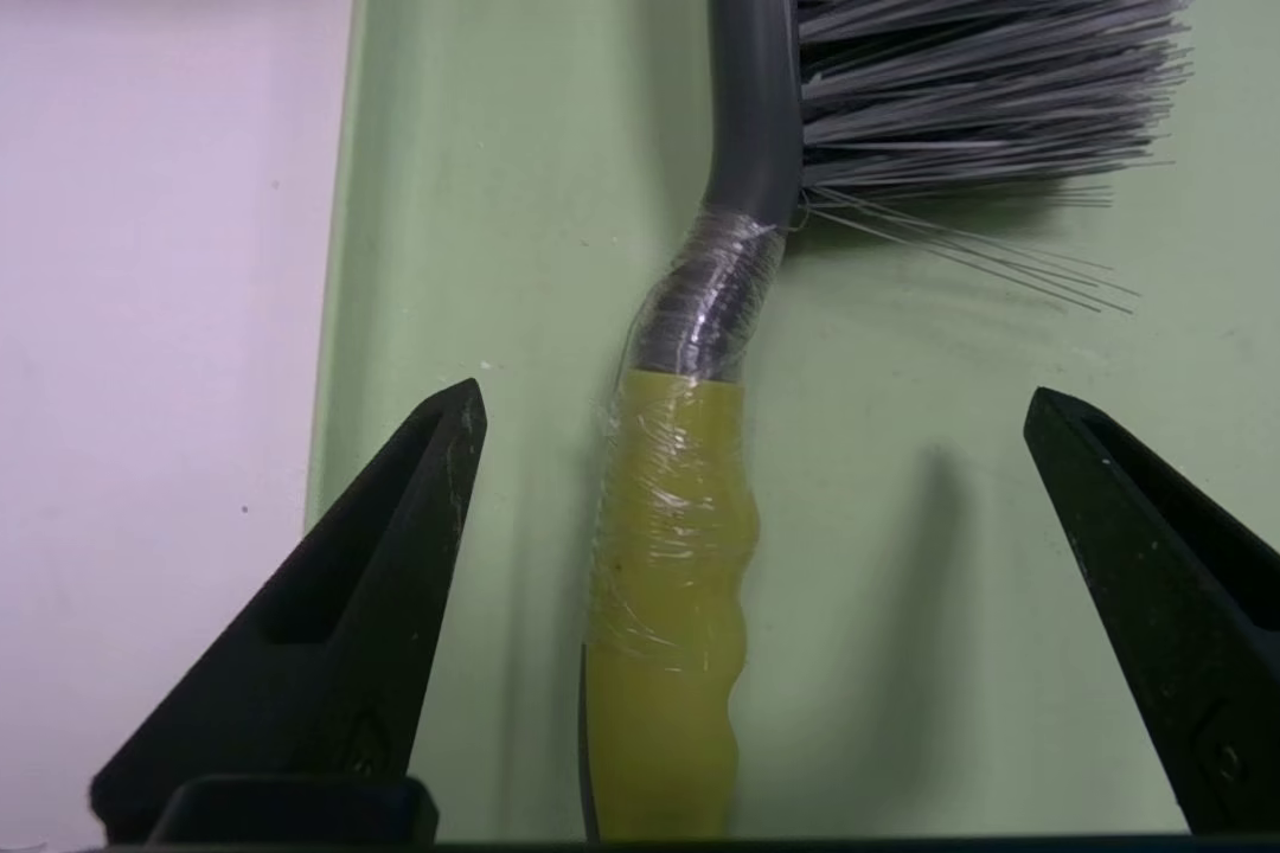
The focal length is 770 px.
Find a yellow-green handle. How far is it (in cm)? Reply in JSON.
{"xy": [679, 525], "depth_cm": 12.6}
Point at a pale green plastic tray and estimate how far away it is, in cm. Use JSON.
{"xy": [936, 718], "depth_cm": 15.2}
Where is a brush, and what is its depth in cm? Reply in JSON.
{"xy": [900, 102], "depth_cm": 13.0}
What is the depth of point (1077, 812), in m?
0.150
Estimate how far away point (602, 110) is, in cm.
15.8
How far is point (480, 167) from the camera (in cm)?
16.1
